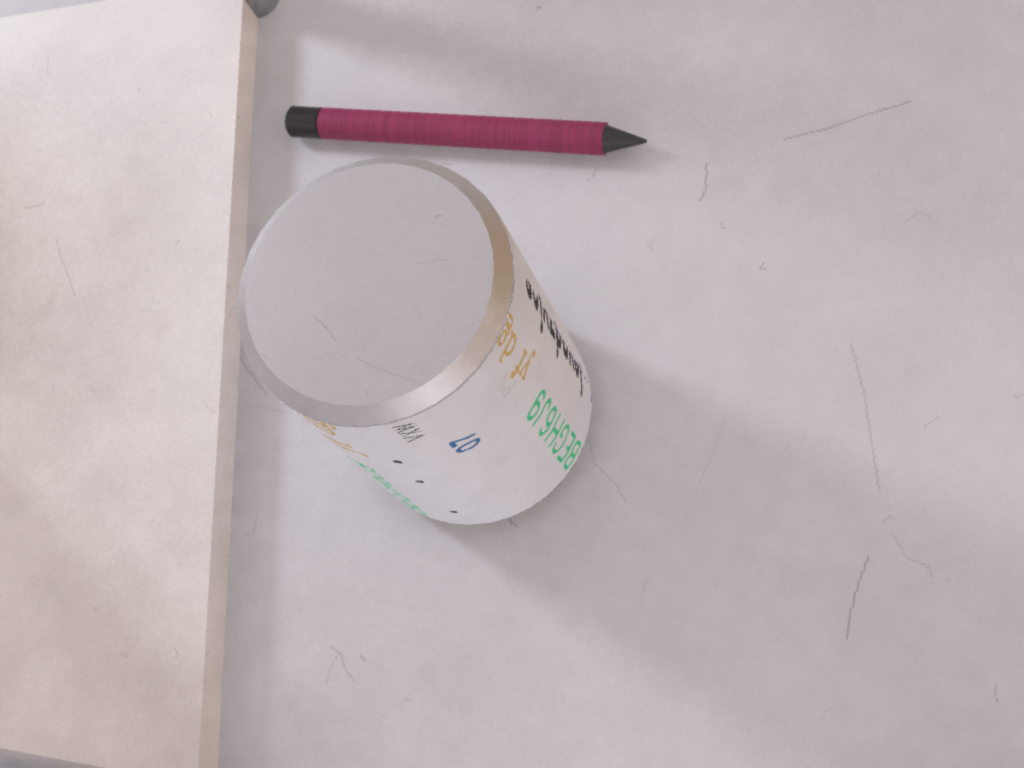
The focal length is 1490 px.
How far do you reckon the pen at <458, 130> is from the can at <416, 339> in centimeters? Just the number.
15.3
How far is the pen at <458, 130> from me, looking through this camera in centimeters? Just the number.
50.1
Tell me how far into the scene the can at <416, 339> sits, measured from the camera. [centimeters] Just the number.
36.7
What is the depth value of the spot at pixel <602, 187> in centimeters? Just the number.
49.3
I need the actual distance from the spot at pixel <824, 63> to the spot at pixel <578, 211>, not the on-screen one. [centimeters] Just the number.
9.3
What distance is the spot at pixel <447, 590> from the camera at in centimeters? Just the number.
46.0
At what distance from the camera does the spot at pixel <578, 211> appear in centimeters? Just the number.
49.2
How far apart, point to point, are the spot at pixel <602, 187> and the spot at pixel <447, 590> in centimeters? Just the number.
14.2
